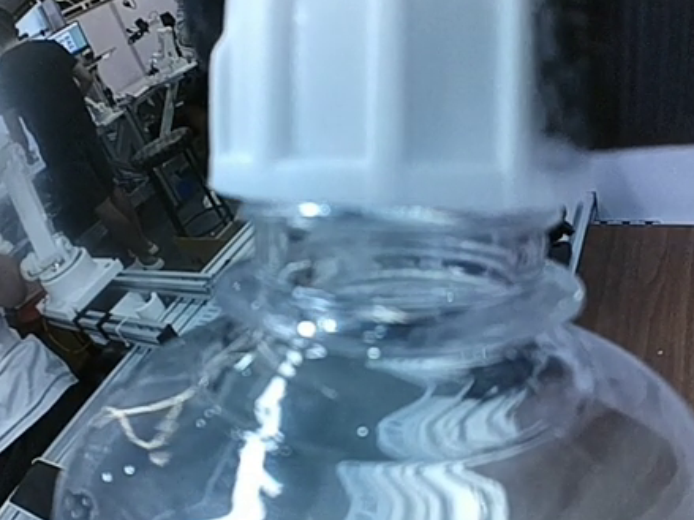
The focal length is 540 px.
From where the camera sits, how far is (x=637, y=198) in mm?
601

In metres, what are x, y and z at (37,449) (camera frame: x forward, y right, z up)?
(0.754, -0.520, -0.307)

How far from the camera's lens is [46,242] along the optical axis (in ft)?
2.873

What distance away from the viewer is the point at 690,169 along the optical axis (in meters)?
0.542

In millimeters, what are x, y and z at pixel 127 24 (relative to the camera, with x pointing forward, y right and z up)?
(3127, -1459, 1559)

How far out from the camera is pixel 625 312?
0.475m

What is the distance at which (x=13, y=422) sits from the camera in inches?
30.30

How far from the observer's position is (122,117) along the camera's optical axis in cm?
289.3

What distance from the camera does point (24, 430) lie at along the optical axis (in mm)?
774

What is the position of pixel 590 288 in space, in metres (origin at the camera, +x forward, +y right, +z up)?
(0.520, 0.253, -0.028)

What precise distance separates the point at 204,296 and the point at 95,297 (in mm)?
248

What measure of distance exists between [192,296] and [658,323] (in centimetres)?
63.9

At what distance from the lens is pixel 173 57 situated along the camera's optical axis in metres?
3.304

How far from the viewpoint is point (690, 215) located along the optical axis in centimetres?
57.0
